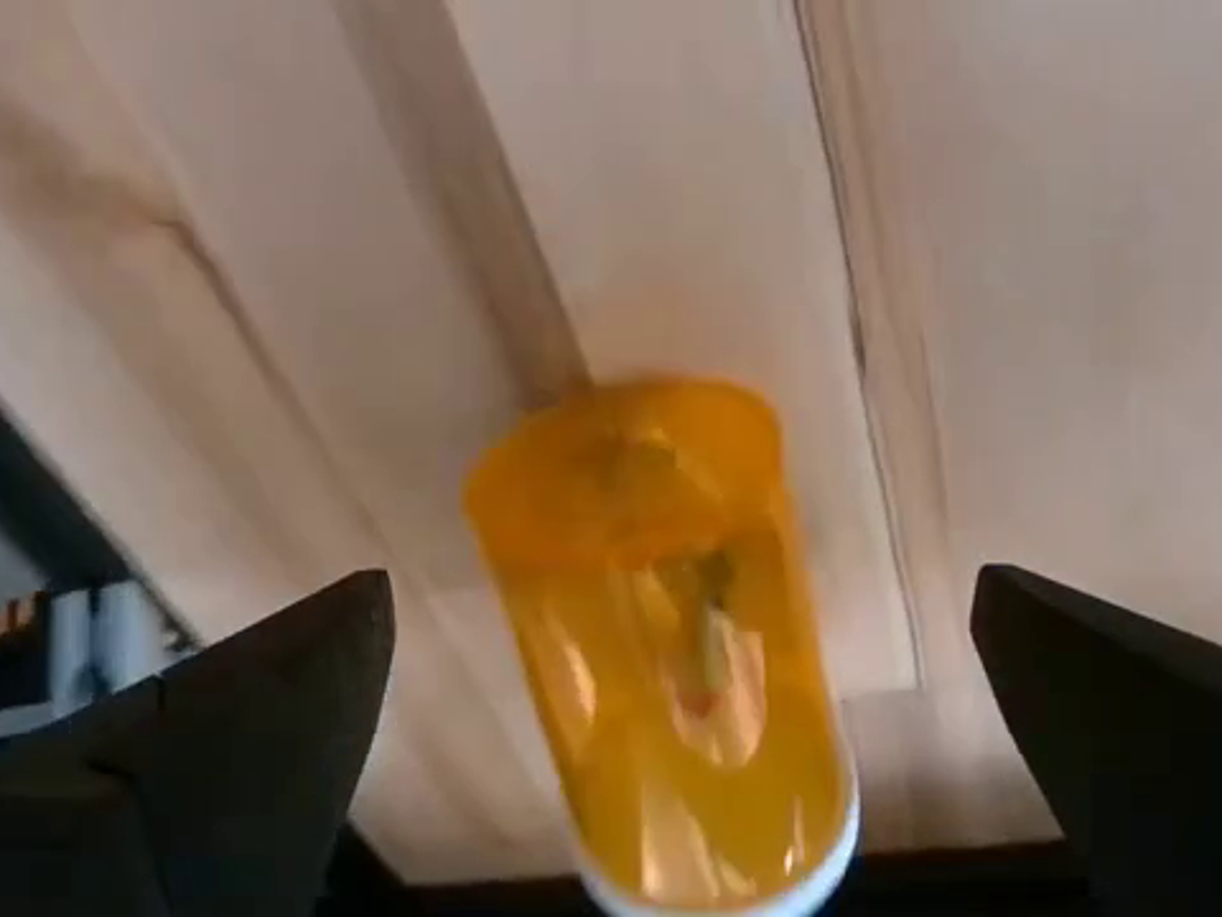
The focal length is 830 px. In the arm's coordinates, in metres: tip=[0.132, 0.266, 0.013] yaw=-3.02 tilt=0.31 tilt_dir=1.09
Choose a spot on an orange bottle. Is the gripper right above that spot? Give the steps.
Orange bottle: pixel (663, 648)
Where the gripper would land: (699, 597)
Offset right in the picture ≈ -0.003 m
Offset up in the picture ≈ -0.002 m
Picture right, in the arm's axes = (cos(yaw), sin(yaw)) = (cos(-3.02), sin(-3.02)) = (-0.993, -0.121)
Picture up, in the arm's axes = (-sin(yaw), cos(yaw)) = (0.121, -0.993)
Move = offset right × picture right + offset up × picture up = -0.003 × (-0.993, -0.121) + (-0.002) × (0.121, -0.993) = (0.003, 0.002) m
New position = tip + move = (0.132, 0.266) + (0.003, 0.002) = (0.135, 0.268) m
Length of the move = √(0.003² + 0.002²) = 0.004 m
Lined up (within 0.02 m)? 0.004 < 0.02, so yes
